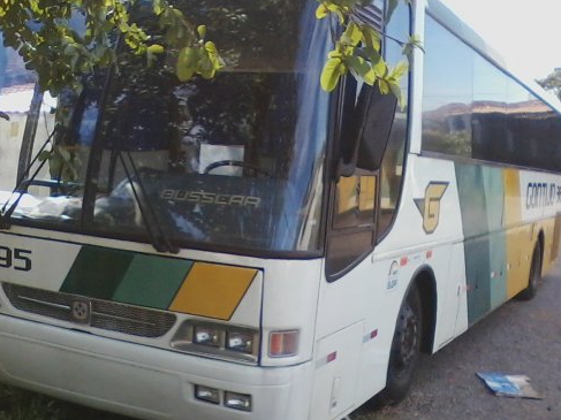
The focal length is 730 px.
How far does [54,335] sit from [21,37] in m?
1.57

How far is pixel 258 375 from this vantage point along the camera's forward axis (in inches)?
137

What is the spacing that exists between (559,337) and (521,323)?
27.0 inches

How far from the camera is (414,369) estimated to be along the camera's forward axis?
18.4ft

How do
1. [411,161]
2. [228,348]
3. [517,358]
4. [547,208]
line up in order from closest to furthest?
[228,348] < [411,161] < [517,358] < [547,208]

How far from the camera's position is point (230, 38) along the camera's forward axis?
3877 mm

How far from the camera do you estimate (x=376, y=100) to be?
372cm

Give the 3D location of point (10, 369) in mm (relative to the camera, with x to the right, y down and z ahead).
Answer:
(-1533, 911, 4099)

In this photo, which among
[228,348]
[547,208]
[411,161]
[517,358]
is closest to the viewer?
[228,348]

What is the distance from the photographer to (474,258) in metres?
6.62

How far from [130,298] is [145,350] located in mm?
276

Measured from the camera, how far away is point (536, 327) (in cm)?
850

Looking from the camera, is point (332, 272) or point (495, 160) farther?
point (495, 160)

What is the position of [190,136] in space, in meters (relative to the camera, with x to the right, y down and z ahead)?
(-0.48, -0.39, 3.90)

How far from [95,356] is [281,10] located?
6.71ft

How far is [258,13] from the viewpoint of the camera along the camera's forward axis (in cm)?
383

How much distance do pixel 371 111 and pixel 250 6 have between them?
855 mm

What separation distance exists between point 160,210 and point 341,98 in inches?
43.1

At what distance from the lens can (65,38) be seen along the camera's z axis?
3.37 meters

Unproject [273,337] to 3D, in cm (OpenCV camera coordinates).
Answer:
(-3, 61, 351)

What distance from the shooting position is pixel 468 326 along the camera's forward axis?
6761mm

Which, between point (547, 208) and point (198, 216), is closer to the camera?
point (198, 216)

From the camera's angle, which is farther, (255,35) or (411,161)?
(411,161)
